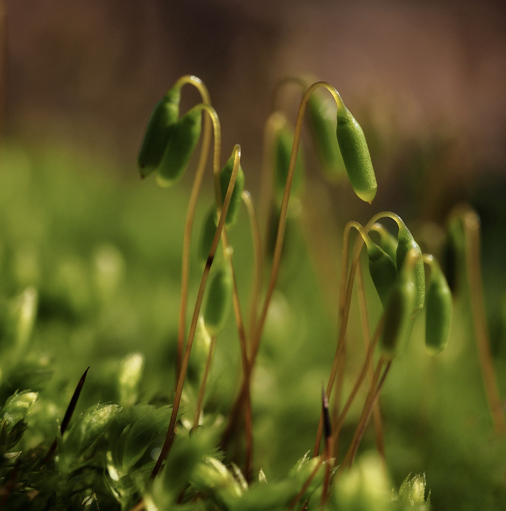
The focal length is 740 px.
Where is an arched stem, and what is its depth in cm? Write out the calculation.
Pixel: (196, 316)
Edge pixels: (152, 477), (239, 147)
Apparent size = sqrt((239 - 152)^2 + (477 - 147)^2) = 341 px
True size ≈ 1.2 cm
Distance = focal length * true size / apparent size = 740 * 1.2 / 341 = 2.6 cm
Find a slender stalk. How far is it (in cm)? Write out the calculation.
Pixel: (276, 245)
Edge pixels: (225, 442), (318, 82)
Apparent size = sqrt((318 - 225)^2 + (442 - 82)^2) = 372 px
True size ≈ 1.5 cm
Distance = focal length * true size / apparent size = 740 * 1.5 / 372 = 3.0 cm
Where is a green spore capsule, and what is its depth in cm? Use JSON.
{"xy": [418, 268], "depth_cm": 2.5}
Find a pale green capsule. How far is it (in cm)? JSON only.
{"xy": [356, 155], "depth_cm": 2.7}
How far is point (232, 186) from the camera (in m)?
0.03
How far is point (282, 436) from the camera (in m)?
0.04
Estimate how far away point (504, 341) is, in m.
0.04
